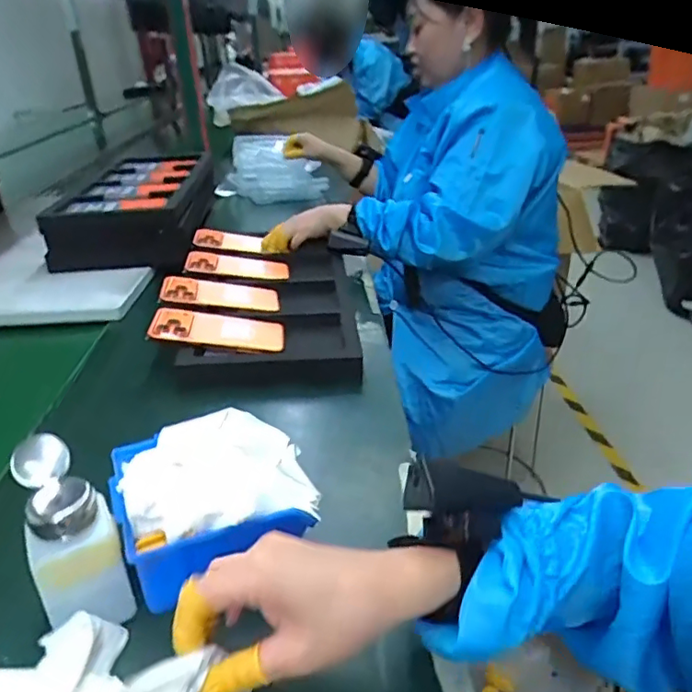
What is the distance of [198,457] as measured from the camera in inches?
16.94

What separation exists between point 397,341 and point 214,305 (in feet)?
1.452

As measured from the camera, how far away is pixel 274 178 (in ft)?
4.008

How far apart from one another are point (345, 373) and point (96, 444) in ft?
0.893

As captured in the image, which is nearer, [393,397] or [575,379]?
[393,397]

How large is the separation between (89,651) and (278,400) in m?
0.322

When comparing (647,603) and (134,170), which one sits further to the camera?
(134,170)

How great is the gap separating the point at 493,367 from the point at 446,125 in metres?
0.431

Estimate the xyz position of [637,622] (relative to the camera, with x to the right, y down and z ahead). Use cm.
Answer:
(17.3, 16.4, 33.7)

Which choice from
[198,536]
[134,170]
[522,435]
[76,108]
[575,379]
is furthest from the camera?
[76,108]

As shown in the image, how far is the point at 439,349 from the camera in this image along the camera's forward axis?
104.3 cm

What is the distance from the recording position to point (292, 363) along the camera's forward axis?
643mm

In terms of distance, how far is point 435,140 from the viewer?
2.923ft

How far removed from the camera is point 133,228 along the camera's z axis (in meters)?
0.861

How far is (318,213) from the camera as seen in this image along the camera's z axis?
94.0 centimetres

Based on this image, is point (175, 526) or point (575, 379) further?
point (575, 379)

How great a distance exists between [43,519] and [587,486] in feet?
4.666

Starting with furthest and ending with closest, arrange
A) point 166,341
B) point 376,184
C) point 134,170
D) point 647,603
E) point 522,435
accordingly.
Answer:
1. point 522,435
2. point 376,184
3. point 134,170
4. point 166,341
5. point 647,603

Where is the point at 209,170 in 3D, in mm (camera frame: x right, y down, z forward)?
(-282, -362, 1171)

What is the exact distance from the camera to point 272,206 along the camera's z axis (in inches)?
49.38

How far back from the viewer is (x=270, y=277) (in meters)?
0.865

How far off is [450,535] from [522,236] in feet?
2.350

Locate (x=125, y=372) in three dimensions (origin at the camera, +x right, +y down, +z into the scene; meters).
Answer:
(-0.249, 0.030, 0.640)
